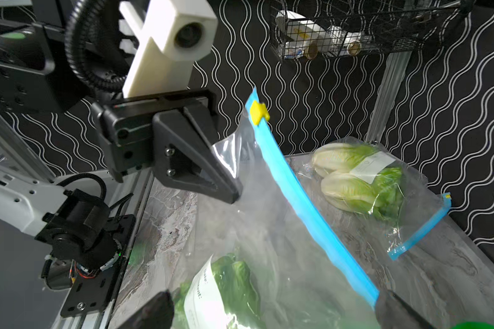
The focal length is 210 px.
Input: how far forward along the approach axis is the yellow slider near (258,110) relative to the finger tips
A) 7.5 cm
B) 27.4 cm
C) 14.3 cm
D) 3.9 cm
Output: A) 7.5 cm
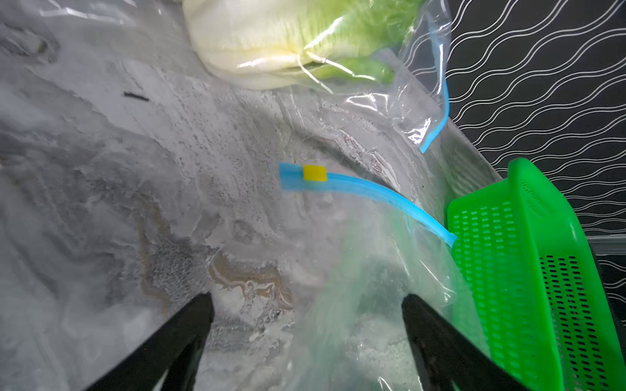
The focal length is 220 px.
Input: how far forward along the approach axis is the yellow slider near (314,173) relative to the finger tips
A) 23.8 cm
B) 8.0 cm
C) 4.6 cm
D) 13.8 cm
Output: D) 13.8 cm
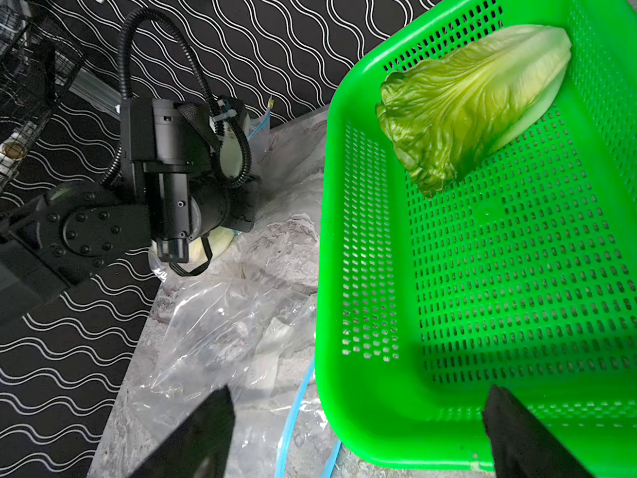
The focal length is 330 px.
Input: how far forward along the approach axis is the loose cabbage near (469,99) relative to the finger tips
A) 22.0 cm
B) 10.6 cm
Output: A) 22.0 cm
